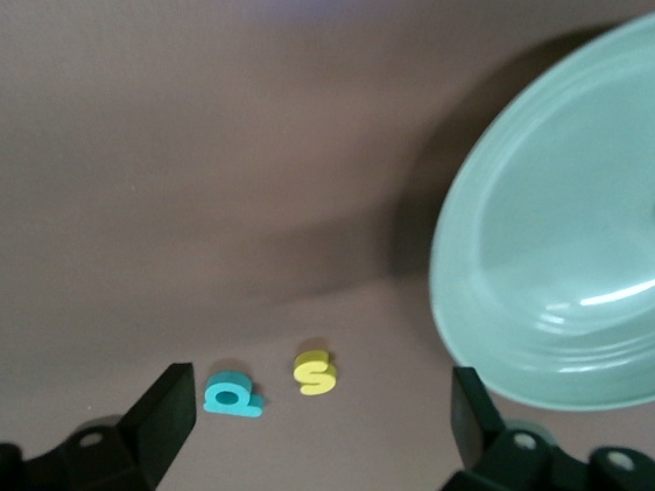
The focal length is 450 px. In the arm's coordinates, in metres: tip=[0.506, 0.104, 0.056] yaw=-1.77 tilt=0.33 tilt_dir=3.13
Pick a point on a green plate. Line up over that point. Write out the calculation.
Green plate: at (587, 224)
Going straight down, the gripper lands at: (324, 284)
Error right in the image ≈ 0.124 m
Error up in the image ≈ 0.029 m
Image right, in the arm's axes = (cos(yaw), sin(yaw)) = (cos(-1.77), sin(-1.77)) = (-0.198, -0.980)
Image up, in the arm's axes = (-sin(yaw), cos(yaw)) = (0.980, -0.198)
Move = error right × image right + error up × image up = 0.124 × (-0.198, -0.980) + 0.029 × (0.980, -0.198) = (0.004, -0.127) m
Goal = tip + move = (0.506, 0.104) + (0.004, -0.127) = (0.510, -0.023) m
Distance to move = √(0.004² + (-0.127)²) = 0.127 m
Lined up before the move (within 0.02 m)? 0.127 ≥ 0.02, so no
